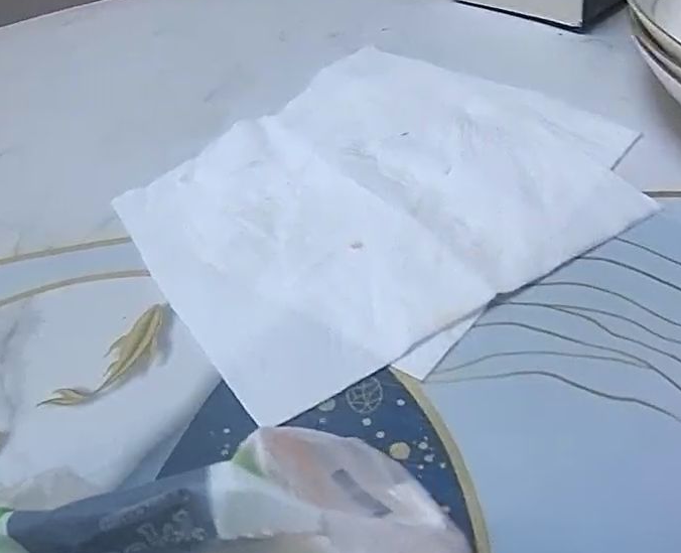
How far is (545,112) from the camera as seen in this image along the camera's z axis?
1.027 ft

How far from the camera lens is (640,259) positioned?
241mm

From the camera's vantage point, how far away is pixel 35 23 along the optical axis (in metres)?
0.511

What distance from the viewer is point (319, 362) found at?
0.221 meters

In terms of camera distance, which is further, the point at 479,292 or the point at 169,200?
the point at 169,200

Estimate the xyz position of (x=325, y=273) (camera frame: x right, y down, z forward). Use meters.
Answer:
(-0.005, -0.001, 0.248)

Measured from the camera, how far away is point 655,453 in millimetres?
185

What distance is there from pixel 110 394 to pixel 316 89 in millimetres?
184

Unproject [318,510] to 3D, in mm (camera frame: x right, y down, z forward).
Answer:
(-4, 41, 128)

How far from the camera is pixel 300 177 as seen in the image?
0.290 meters

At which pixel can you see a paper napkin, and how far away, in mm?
[377,218], 265 mm

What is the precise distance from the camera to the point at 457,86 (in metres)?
0.336

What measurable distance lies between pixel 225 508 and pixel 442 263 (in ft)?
0.452

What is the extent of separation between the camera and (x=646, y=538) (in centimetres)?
16.7

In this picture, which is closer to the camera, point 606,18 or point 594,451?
point 594,451

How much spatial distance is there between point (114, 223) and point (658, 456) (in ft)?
0.709

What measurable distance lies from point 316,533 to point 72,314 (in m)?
0.162

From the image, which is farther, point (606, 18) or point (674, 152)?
point (606, 18)
